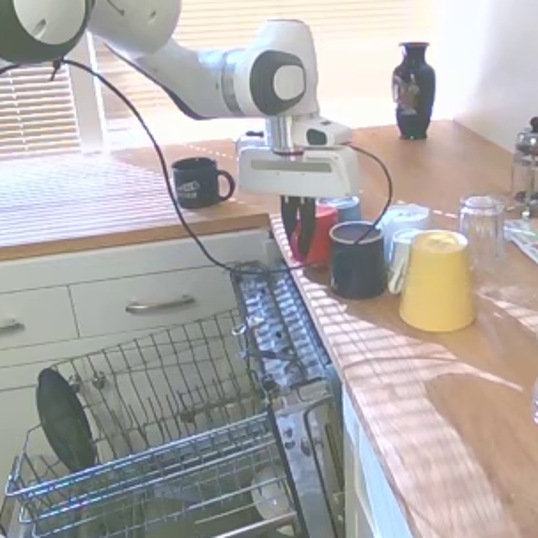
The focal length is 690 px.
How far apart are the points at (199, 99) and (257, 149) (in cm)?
14.4
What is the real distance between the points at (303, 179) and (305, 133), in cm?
7.6
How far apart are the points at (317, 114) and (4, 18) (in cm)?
53.6
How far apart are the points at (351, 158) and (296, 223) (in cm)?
13.9
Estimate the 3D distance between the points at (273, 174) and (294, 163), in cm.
4.2
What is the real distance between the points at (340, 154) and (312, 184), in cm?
6.8
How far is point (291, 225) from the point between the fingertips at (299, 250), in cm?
4.5
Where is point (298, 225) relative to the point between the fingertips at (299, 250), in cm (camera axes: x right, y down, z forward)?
-0.3, -3.9, -2.5
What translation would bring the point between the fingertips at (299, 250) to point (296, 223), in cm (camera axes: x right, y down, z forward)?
-0.6, -4.1, -2.5
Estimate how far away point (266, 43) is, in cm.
92.2
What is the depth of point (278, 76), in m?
0.902
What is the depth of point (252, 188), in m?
1.080
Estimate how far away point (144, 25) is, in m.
0.715
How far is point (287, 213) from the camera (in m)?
1.066
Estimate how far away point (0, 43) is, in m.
0.552
